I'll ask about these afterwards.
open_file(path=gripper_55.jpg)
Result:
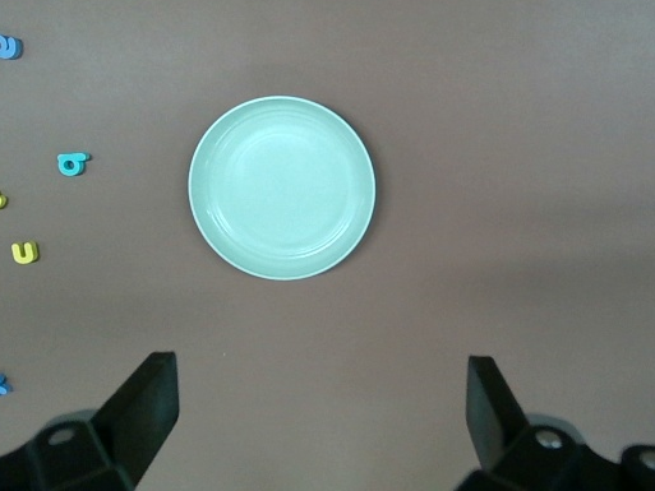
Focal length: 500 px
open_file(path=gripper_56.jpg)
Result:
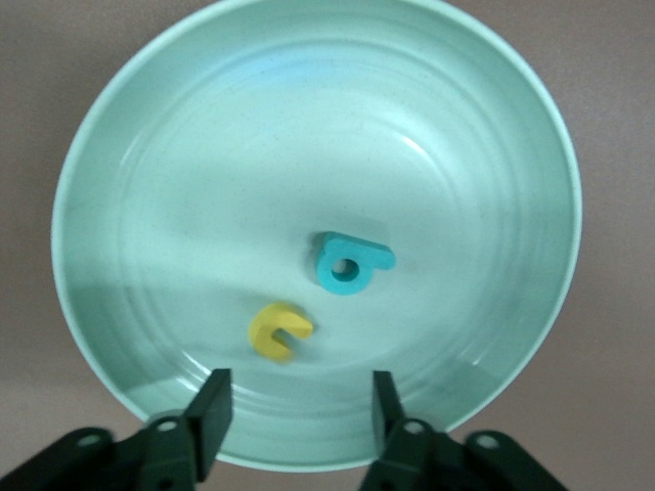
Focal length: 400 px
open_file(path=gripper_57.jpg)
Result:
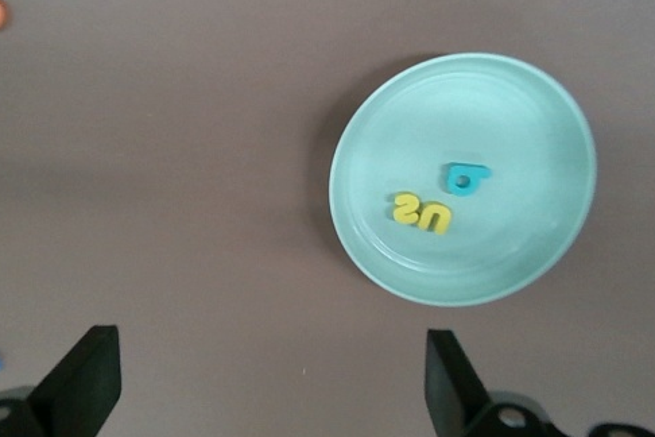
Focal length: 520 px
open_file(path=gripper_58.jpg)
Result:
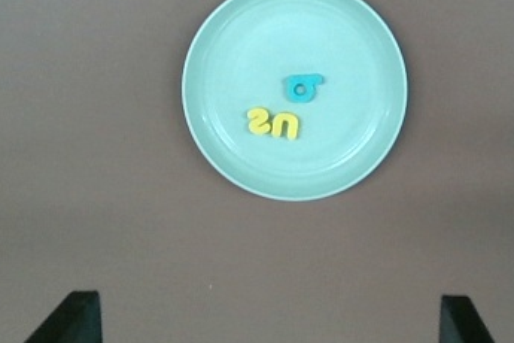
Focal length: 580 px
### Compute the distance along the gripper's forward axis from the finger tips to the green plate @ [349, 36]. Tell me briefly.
The green plate @ [349, 36]: 0.363 m.

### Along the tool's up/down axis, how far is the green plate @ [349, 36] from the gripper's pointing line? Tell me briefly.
Roughly 0.073 m up.

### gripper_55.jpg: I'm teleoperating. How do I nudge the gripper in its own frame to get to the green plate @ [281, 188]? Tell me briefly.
I'd say 0.071 m left, 0.014 m up and 0.385 m forward.

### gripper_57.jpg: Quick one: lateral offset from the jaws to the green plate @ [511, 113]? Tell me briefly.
About 0.163 m right.

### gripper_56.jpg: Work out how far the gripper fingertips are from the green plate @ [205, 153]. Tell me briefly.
About 0.102 m.

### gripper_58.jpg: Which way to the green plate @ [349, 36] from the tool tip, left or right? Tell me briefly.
My answer: right.

